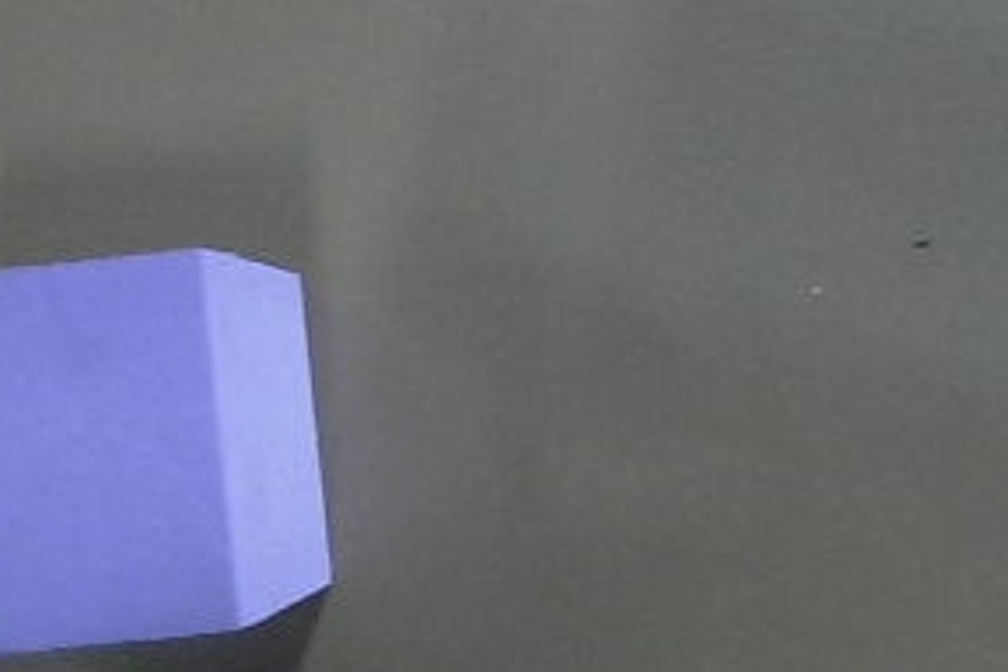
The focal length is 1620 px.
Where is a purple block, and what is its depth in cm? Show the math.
Position in the image: (78, 439)
Opposite edges: (60, 263), (100, 643)
Size in the image = √((100 - 60)² + (643 - 263)²) = 382 px
Real size ≈ 5.9 cm
Distance = focal length · real size / size in the image = 1620 · 5.9 / 382 = 25.0 cm
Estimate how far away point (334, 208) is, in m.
0.312
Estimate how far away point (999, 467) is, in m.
0.302
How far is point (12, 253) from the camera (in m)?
0.315
